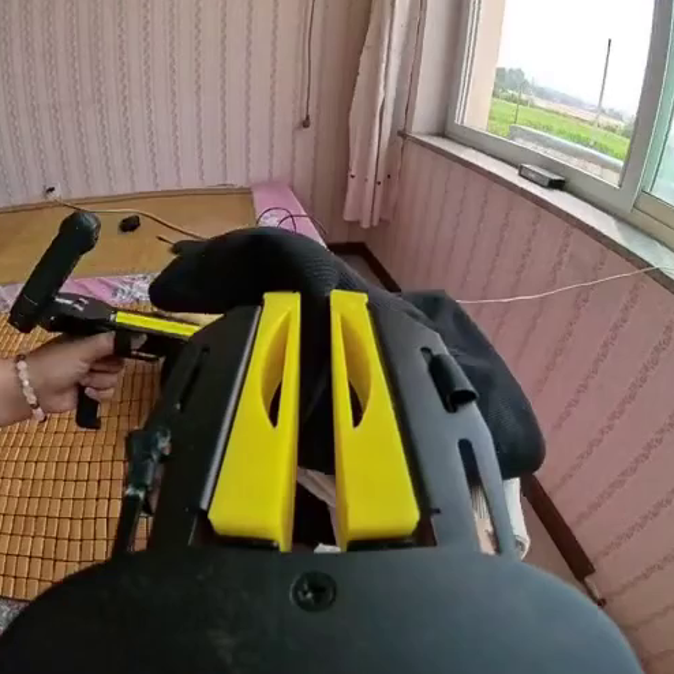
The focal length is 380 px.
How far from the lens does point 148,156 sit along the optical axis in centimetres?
153.8

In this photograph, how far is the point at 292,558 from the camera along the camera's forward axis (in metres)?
0.05

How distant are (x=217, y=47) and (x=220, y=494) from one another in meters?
1.88

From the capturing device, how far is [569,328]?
836 mm

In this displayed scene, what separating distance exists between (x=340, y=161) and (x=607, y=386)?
1598 millimetres

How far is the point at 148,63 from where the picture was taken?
1.27m

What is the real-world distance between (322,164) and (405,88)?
23.28 inches

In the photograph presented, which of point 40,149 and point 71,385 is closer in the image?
point 71,385

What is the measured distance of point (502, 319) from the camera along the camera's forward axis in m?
1.08

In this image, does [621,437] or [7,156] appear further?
[7,156]

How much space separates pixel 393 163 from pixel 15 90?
183.6 centimetres

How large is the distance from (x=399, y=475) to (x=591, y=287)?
89.6 centimetres

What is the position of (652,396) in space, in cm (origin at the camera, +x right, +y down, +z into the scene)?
(64.9, 14.1, 62.9)

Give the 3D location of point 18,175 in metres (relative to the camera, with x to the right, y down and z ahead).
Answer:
(-1.572, -0.747, 1.349)

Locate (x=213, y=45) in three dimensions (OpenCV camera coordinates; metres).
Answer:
(-0.547, -1.280, 1.315)

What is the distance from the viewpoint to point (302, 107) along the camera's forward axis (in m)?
1.60

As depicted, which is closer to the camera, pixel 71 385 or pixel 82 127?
pixel 71 385

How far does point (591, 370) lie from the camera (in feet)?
2.57

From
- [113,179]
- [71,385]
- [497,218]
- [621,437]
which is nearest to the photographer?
[71,385]

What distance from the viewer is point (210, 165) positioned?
166.1 cm

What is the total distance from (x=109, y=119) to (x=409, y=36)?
139.6 cm

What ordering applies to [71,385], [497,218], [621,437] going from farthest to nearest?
[497,218] > [621,437] > [71,385]

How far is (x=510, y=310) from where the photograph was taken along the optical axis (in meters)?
1.04
